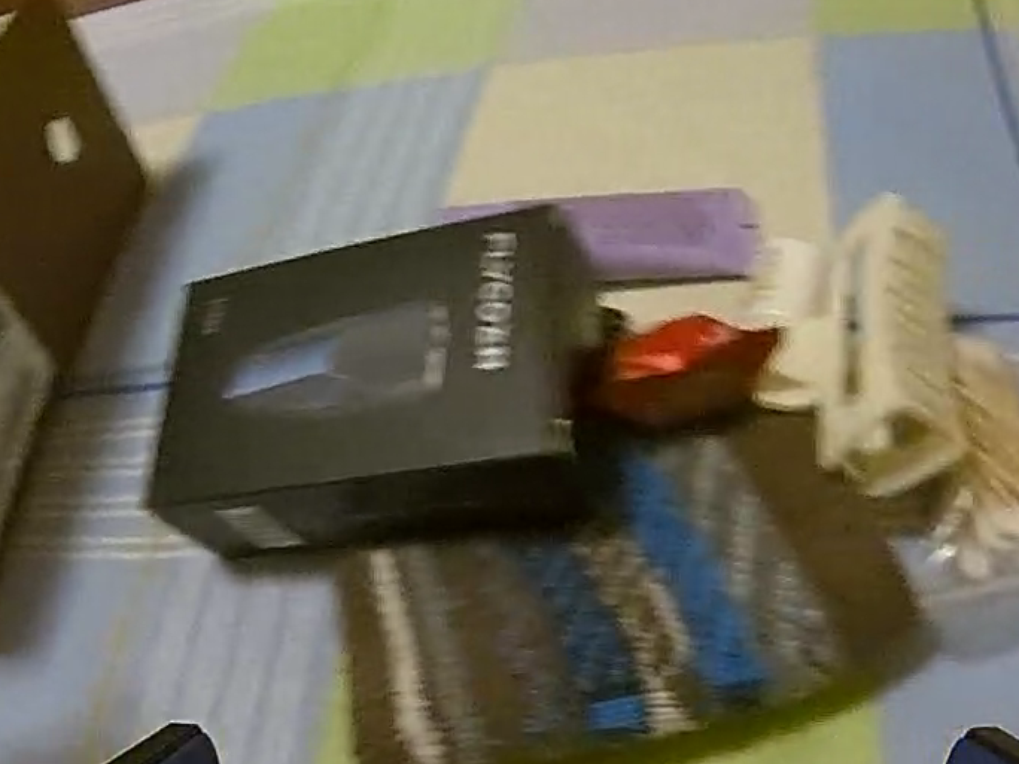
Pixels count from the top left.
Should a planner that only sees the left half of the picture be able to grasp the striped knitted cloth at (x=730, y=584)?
no
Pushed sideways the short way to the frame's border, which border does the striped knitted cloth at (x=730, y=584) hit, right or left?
right
